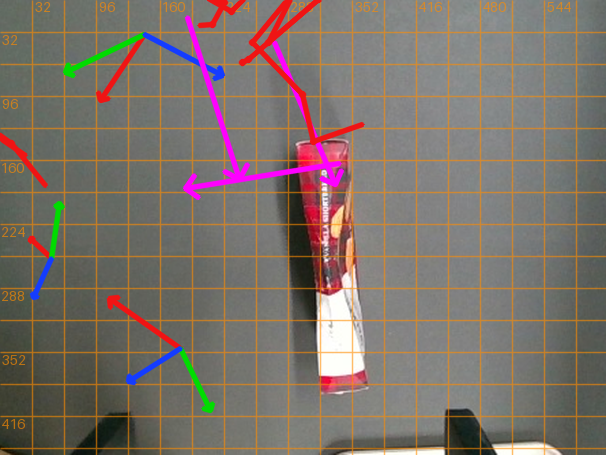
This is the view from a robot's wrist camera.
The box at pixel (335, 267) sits 419 millimeters from the camera.
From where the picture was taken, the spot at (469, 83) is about 498 millimeters away.
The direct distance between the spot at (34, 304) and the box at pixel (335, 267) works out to 325 millimeters.
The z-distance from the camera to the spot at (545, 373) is 537 millimeters.
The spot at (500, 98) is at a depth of 499 millimeters.
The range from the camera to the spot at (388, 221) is 519 millimeters.
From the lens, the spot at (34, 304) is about 542 millimeters away.
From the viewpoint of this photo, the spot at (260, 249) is 527 millimeters away.
